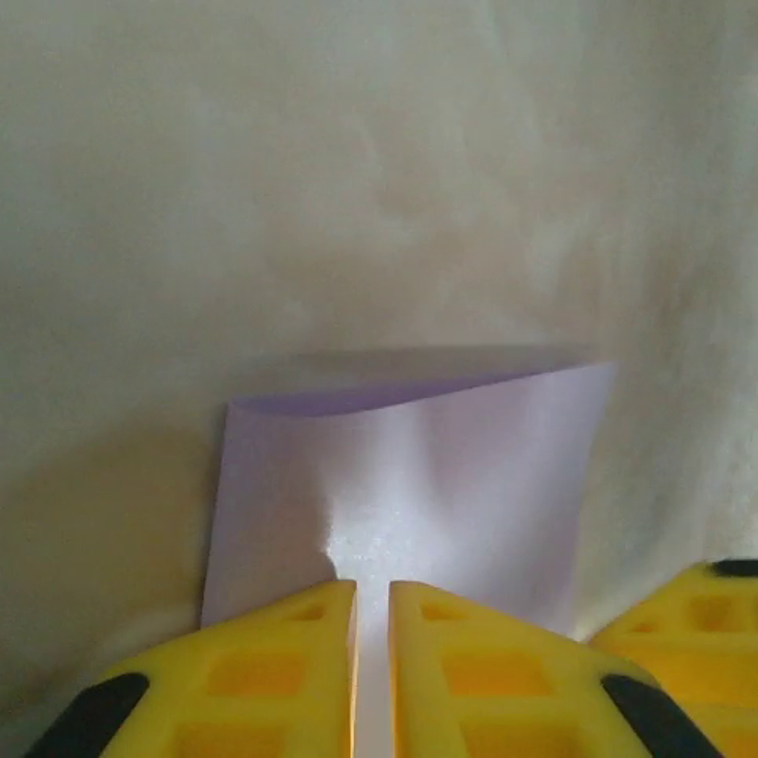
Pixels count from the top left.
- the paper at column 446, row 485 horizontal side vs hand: Right
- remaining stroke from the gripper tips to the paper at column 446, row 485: 0.021m
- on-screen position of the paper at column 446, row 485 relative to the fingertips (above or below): Above
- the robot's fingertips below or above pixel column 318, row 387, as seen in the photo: Below
